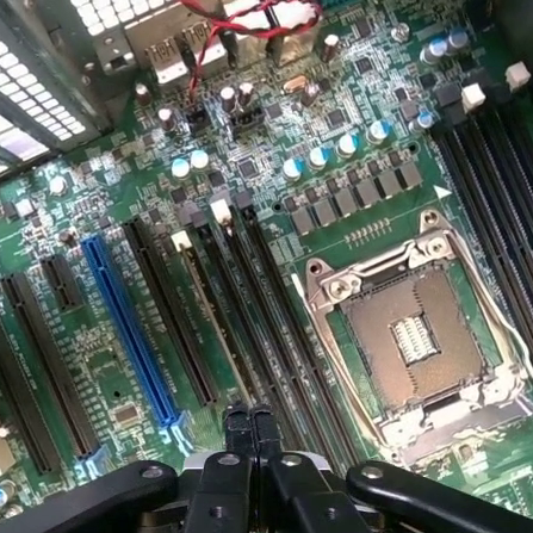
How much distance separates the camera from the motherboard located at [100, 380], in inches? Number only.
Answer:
8.6
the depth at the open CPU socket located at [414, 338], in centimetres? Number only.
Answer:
21.0
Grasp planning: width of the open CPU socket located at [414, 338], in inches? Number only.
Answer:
3.1
